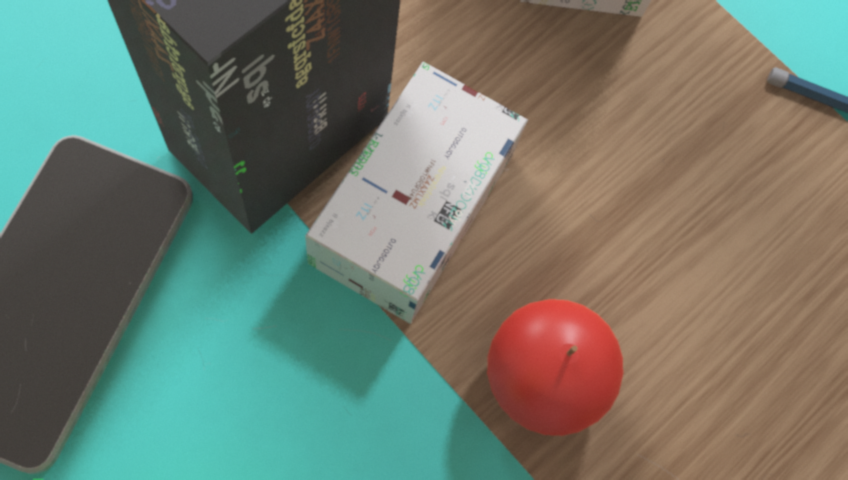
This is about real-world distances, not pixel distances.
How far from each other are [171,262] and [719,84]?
0.316m

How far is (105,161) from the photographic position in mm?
469

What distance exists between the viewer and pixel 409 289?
423 mm

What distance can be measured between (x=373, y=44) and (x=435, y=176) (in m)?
0.071

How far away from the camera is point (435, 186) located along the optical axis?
17.36 inches

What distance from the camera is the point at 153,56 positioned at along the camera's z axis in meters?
0.360

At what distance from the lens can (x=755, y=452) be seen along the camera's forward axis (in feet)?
1.497

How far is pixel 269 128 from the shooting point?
0.389 metres

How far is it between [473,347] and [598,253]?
0.084m

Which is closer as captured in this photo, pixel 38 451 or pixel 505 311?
pixel 38 451

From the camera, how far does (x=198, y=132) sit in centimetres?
39.5

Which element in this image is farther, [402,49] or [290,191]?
[402,49]

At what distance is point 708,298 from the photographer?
481 millimetres

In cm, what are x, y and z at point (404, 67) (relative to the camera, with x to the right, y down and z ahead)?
(-1.1, -9.5, 51.0)

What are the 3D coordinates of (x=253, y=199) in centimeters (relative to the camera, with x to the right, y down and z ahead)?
(-8.0, -1.9, 43.6)

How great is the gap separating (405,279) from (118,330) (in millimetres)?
140

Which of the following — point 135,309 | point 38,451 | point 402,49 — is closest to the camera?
point 38,451
